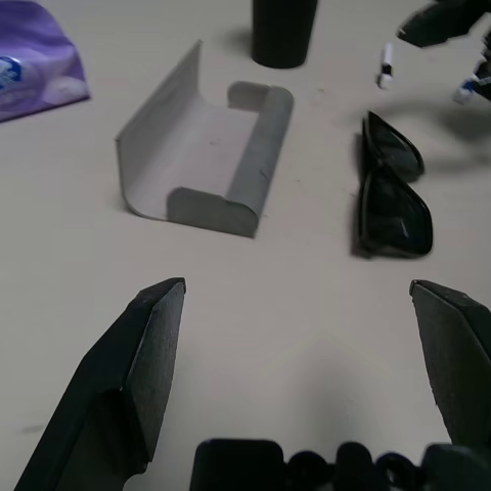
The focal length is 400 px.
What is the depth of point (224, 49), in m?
0.43
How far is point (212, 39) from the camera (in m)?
0.45
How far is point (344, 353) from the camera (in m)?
0.19
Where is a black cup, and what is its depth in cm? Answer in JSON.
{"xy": [282, 23], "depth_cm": 37.7}
